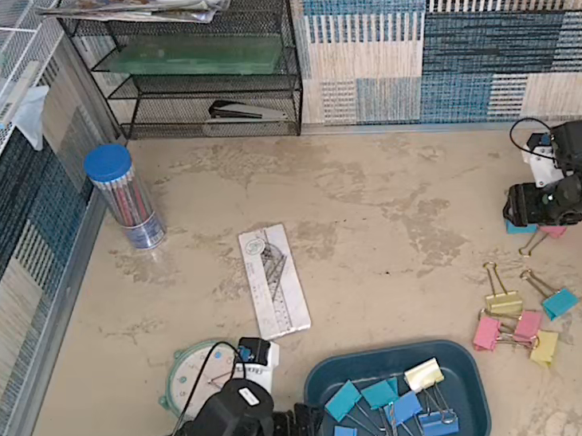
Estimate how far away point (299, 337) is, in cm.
94.6
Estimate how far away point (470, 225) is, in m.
1.087
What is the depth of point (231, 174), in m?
1.162
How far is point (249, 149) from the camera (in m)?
1.198
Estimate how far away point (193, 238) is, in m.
1.068
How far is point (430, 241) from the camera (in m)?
1.063
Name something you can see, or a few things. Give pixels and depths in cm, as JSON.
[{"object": "packaged ruler card", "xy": [281, 308], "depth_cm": 97.2}, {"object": "teal plastic storage box", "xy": [380, 408], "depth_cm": 85.5}, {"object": "green round alarm clock", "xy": [195, 368], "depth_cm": 89.2}, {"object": "green tray on shelf", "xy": [244, 53], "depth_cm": 107.9}, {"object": "blue-lid pencil tube", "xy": [111, 167], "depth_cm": 91.5}, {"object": "black wire shelf rack", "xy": [171, 44], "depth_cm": 106.6}]
